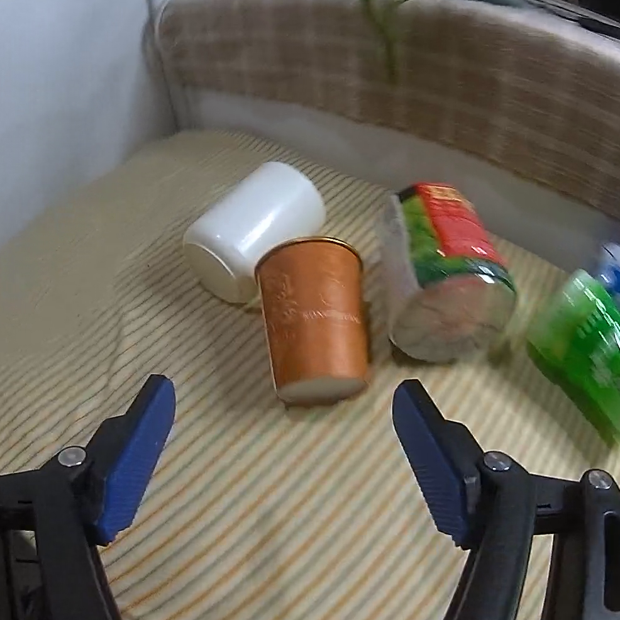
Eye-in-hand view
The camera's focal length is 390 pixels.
The span of the orange paper cup along its longest direction is 0.10 m.
Width-wise, the orange paper cup comes in at 0.06 m.
The orange paper cup is at a depth of 0.22 m.
